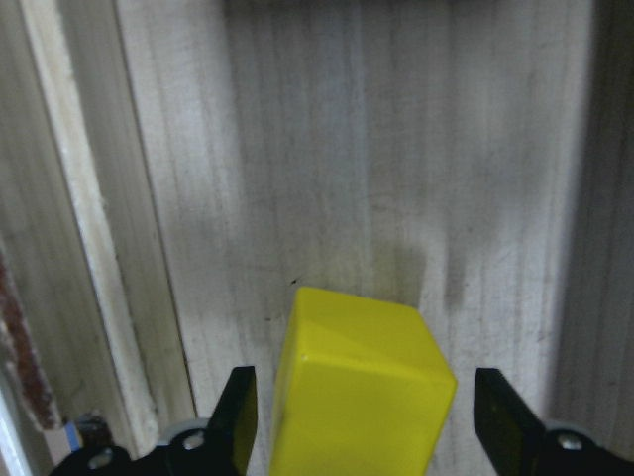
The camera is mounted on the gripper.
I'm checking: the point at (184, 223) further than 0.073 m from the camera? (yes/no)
Yes

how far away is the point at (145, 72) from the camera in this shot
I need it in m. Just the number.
0.149

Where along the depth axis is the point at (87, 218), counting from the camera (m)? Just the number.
0.125

